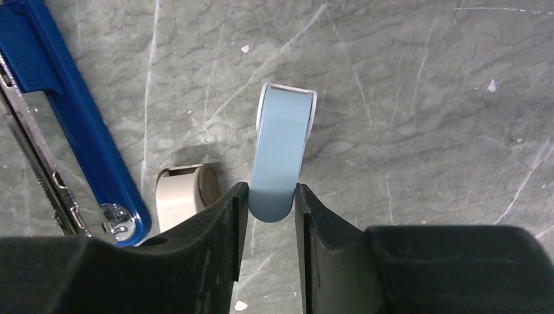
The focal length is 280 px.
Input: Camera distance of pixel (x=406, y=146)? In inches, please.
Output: Estimated at 6.5 in.
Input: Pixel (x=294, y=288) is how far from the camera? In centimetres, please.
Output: Somewhere near 20.6 cm.
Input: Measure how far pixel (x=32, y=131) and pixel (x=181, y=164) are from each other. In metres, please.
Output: It's about 0.073 m.
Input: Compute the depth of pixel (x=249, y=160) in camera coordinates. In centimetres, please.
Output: Estimated at 17.3 cm.
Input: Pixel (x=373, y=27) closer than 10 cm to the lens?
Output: No.
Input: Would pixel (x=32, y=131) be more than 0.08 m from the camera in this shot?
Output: Yes.
